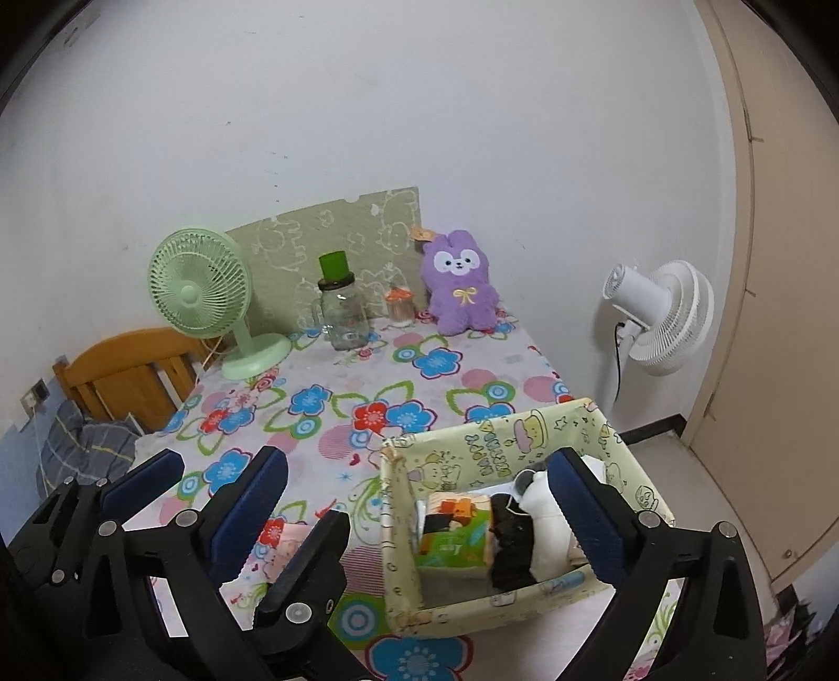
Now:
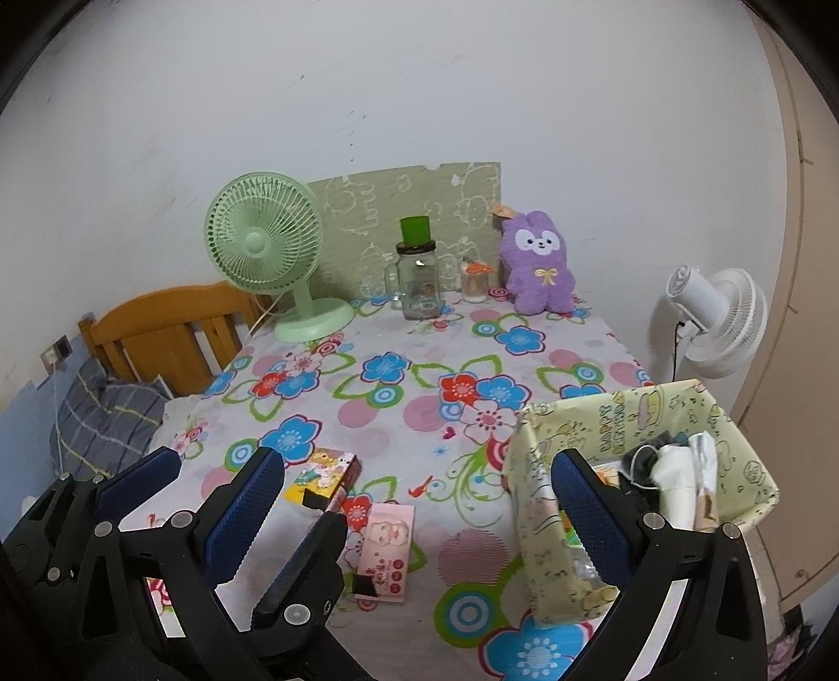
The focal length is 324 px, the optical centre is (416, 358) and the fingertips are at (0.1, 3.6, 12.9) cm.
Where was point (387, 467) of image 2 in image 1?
[300, 492]
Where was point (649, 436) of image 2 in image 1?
[538, 458]
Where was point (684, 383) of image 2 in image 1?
[570, 402]
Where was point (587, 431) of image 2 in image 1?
[458, 458]
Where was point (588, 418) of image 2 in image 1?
[454, 447]
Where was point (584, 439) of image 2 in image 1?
[459, 466]
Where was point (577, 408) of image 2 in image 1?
[437, 440]
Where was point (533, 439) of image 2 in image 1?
[384, 471]
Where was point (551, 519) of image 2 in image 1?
[383, 545]
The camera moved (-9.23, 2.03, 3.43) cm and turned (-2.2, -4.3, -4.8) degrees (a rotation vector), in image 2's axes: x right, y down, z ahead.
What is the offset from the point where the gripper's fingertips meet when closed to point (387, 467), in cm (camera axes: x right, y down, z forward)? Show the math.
Match in image 1: (300, 492)
Lens distortion: too large to triangulate
Depth ~ 32.0 cm
Right of the camera ~ -3.1 cm
Down from the camera ~ 11.2 cm
From the fingertips = (right, down, depth) - fingertips = (-3.1, 11.2, 32.0) - (0.1, 3.6, 12.9) = (-3.2, 7.6, 19.1) cm
Between the fingers? no
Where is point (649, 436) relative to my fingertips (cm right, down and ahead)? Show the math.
Match in image 1: (538, 458)
Lens distortion: too large to triangulate
Depth ~ 24.2 cm
Right of the camera ~ 22.0 cm
Down from the camera ~ 7.4 cm
From the fingertips = (right, down, depth) - fingertips = (22.0, 7.4, 24.2) - (0.1, 3.6, 12.9) = (21.9, 3.8, 11.3) cm
Between the fingers? no
